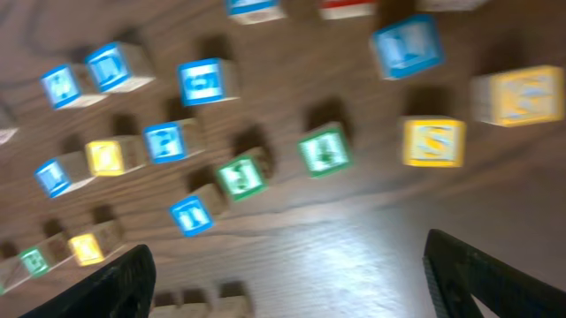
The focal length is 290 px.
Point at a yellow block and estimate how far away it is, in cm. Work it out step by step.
Pixel: (433, 149)
Edge pixels: (434, 119), (434, 166)
Size in pixels = 166 − 119 = 47 px
Actual size ≈ 3.0 cm
Depth = focal length × actual size / size in pixels = 290 × 3.0 / 47 = 18.5 cm
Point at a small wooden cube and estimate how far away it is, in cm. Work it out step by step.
Pixel: (517, 96)
Edge pixels: (515, 70), (523, 124)
Size in pixels = √((523 − 515)² + (124 − 70)²) = 55 px
Actual size ≈ 3.2 cm
Depth = focal length × actual size / size in pixels = 290 × 3.2 / 55 = 16.9 cm
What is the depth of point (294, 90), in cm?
22.4
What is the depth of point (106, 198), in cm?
29.3
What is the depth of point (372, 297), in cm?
24.9
